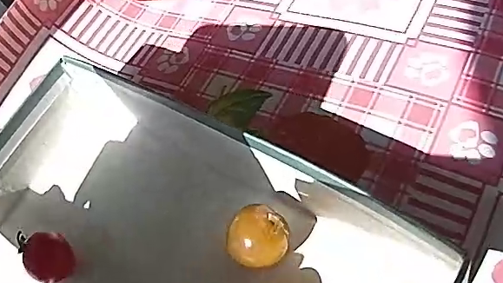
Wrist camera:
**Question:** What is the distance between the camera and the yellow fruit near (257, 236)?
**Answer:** about 17.9 centimeters

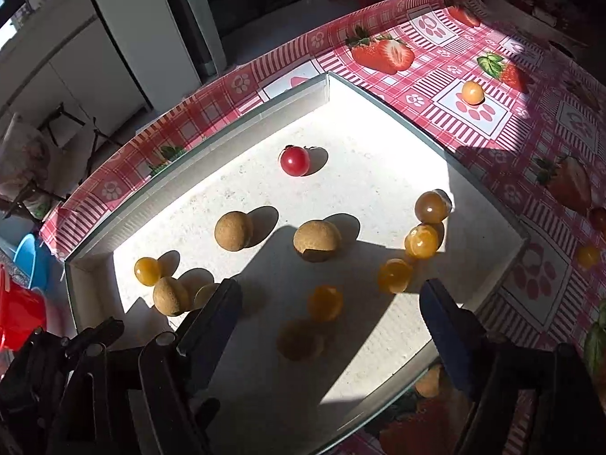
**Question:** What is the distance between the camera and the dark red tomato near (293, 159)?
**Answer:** about 19.2 centimeters

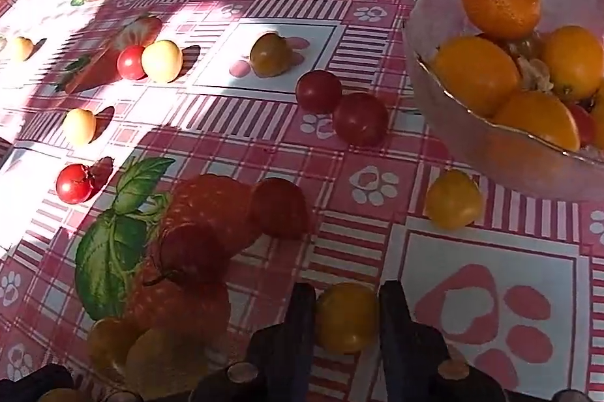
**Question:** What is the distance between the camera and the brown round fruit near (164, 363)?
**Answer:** about 10.0 centimeters

